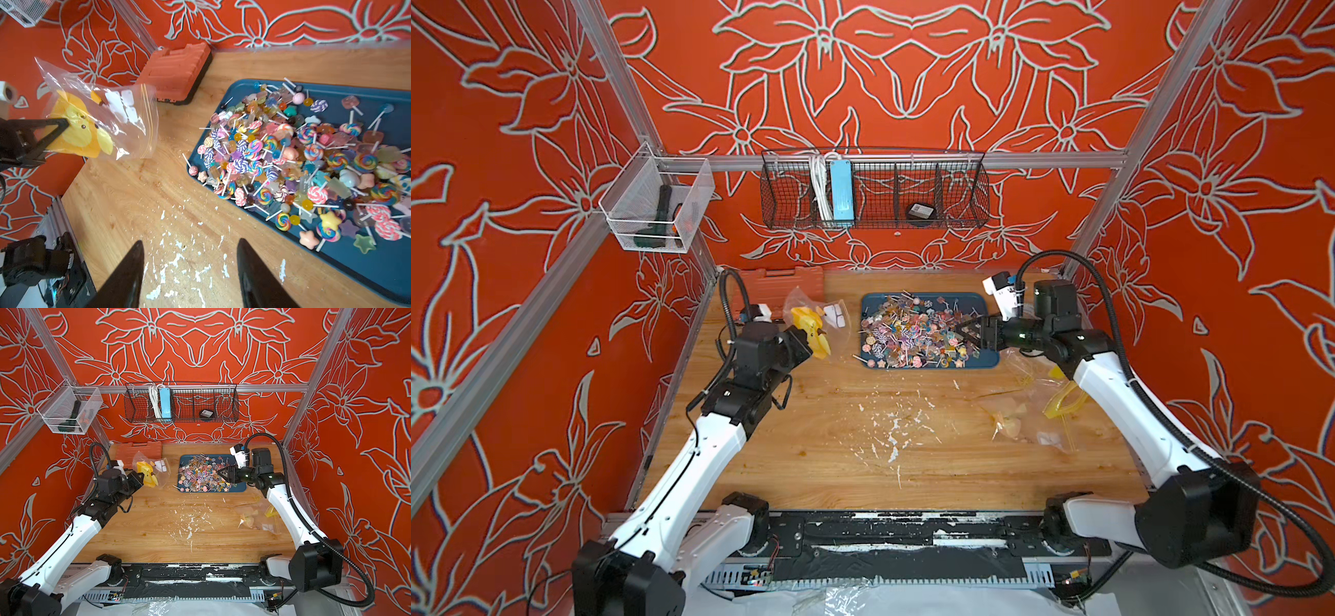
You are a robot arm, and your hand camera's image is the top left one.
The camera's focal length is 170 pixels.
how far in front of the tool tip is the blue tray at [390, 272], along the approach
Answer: Around 6.4 centimetres
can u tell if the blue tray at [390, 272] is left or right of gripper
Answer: Right
